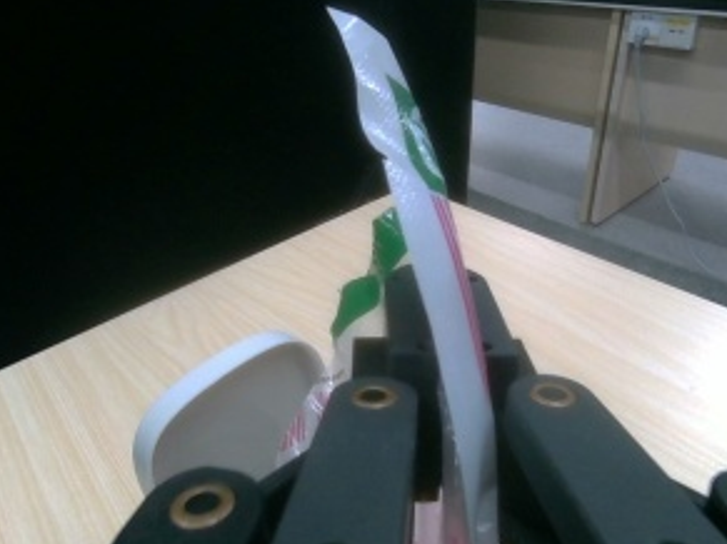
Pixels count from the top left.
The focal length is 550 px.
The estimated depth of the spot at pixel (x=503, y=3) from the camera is 65.1 inches.
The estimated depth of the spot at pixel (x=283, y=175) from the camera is 39.0 inches.
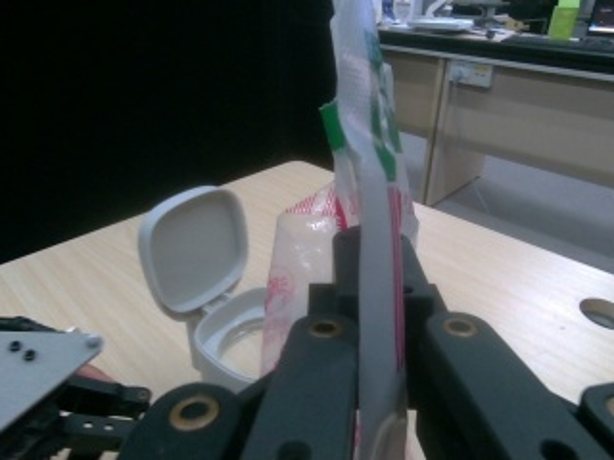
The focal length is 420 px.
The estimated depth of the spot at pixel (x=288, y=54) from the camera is 45.2 inches.
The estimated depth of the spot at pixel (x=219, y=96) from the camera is 40.9 inches.
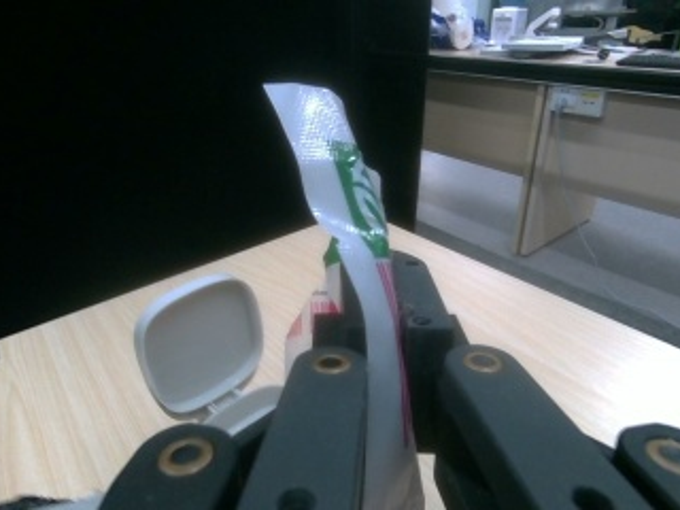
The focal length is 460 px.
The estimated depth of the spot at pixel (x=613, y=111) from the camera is 55.4 inches.
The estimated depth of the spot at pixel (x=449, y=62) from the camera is 67.0 inches.
